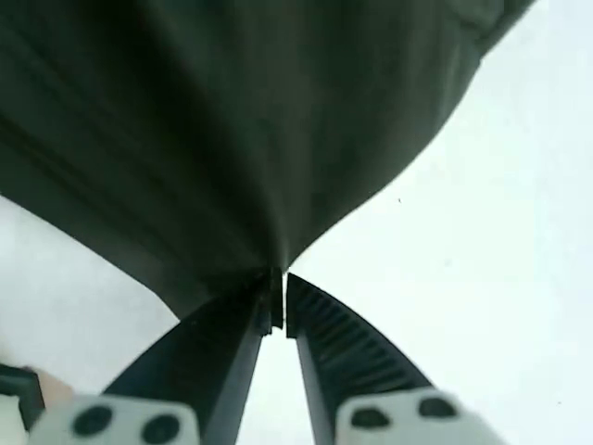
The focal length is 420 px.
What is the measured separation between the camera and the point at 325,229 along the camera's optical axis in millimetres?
138

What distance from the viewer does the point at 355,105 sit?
0.418 ft

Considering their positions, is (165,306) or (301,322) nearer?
(301,322)

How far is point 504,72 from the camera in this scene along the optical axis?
5.30 inches

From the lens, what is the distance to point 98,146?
11.6cm

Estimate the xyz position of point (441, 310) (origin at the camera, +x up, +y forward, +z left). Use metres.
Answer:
(-0.034, 0.161, -0.052)

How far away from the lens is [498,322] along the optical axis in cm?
17.0

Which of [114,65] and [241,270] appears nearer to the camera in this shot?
[114,65]

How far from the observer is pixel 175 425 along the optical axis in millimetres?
71

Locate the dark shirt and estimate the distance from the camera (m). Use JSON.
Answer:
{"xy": [232, 139], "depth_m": 0.122}

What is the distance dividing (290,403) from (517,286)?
0.328ft

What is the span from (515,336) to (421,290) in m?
0.053

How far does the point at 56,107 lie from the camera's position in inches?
4.35

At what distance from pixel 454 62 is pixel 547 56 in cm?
3.5

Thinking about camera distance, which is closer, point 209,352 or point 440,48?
point 209,352

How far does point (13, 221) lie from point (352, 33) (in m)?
0.109

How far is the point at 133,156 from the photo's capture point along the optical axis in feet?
0.391

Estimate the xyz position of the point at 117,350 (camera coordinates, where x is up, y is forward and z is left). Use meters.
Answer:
(-0.042, 0.138, 0.062)
